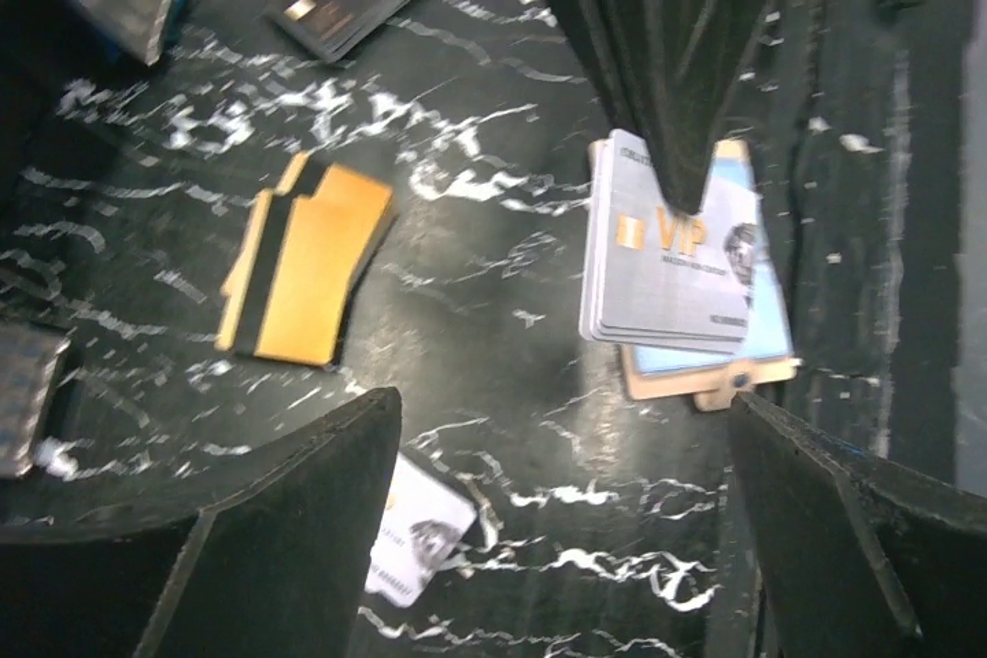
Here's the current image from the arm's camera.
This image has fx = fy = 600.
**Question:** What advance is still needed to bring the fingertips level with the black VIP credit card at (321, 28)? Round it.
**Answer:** Around 0.27 m forward.

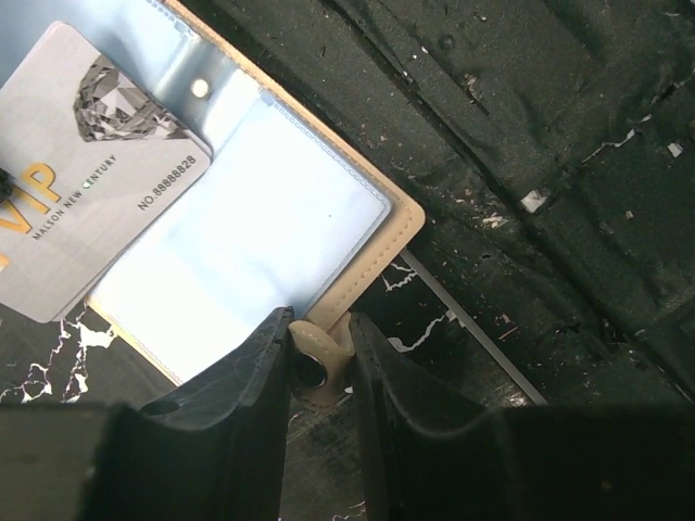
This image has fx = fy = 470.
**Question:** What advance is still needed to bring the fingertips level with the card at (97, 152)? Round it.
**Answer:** Around 0.03 m forward.

